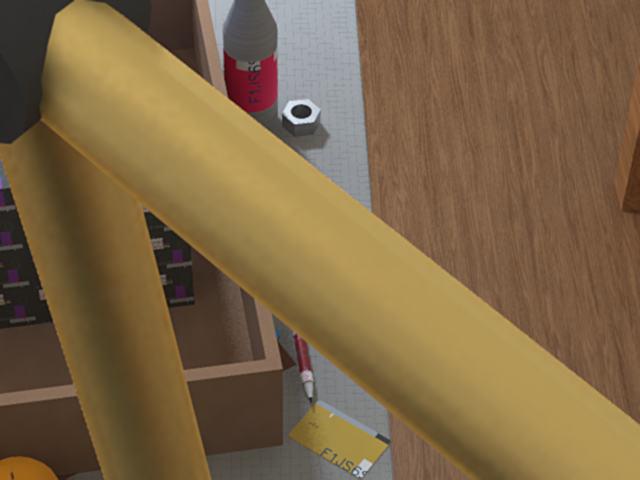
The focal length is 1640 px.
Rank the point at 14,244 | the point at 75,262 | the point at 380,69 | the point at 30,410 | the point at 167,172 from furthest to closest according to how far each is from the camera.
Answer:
the point at 380,69
the point at 14,244
the point at 30,410
the point at 75,262
the point at 167,172

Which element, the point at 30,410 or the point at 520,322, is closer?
the point at 30,410

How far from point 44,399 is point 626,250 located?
1.621 metres

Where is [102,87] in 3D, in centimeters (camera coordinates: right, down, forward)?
(-12.3, -8.6, 93.1)

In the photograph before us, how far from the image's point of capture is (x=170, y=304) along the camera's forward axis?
1696 mm

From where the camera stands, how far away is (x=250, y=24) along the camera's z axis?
176.2cm

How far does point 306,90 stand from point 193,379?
542 millimetres

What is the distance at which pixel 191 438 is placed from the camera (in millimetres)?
1229

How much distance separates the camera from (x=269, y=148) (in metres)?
0.918

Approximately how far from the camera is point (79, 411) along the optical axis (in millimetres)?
1495

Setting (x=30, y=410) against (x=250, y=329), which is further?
(x=250, y=329)

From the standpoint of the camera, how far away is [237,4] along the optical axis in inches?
69.13

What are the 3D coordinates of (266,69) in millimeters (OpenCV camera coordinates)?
(-59, -187, 1806)

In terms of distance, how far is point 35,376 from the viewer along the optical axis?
163.8 cm

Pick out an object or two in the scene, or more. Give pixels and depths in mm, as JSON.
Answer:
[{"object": "nut", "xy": [301, 111], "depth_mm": 1893}, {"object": "card", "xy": [339, 439], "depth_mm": 1594}]

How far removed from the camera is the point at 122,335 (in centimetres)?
112.2

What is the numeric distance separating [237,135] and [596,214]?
2.098m

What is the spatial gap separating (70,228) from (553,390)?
0.356 metres
